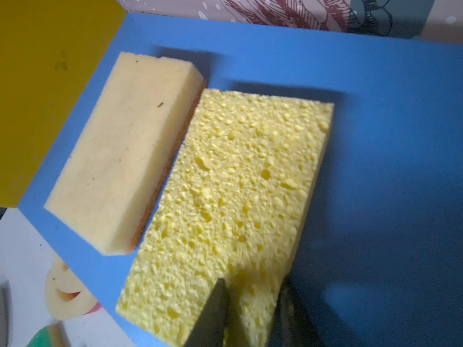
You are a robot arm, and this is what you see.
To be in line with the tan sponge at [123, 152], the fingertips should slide 8 centimeters to the left.
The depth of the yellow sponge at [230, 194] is 10 centimeters.
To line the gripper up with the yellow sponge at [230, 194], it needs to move 1 centimeter to the left.
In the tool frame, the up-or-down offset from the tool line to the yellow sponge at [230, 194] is 3 centimeters up.
